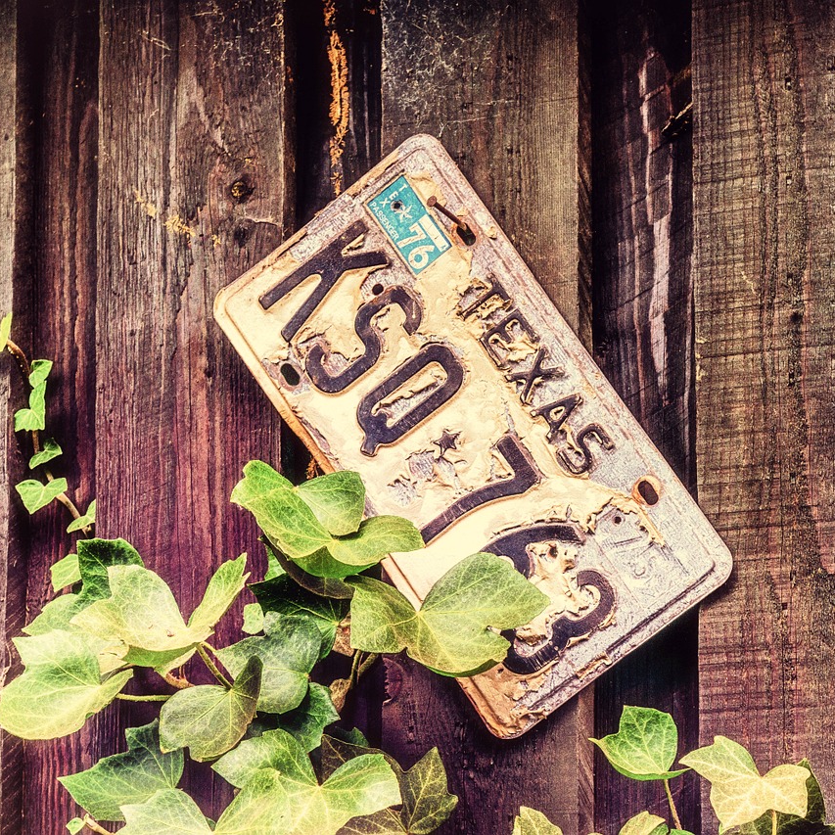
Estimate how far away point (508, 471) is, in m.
1.593
